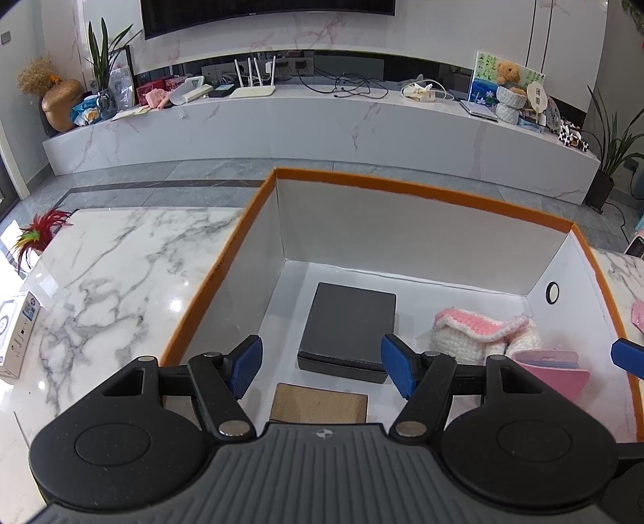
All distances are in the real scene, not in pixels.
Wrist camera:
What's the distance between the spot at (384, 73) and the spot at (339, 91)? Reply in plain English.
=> As the crow flies, the spot at (384, 73) to the spot at (339, 91) is 296 millimeters.
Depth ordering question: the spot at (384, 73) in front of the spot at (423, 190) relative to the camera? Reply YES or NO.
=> NO
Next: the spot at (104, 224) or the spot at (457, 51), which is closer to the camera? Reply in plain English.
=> Comparing how far the spot at (104, 224) and the spot at (457, 51) are from the camera, the nearer is the spot at (104, 224).
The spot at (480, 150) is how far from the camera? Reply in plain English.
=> The camera depth at the spot at (480, 150) is 1148 millimeters.
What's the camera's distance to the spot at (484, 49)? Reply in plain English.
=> The image puts the spot at (484, 49) at a depth of 977 millimeters.
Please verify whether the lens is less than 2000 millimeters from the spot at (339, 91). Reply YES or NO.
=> YES
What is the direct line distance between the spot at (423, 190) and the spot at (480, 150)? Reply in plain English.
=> Taking depth into account, the spot at (423, 190) and the spot at (480, 150) are 1205 millimeters apart.
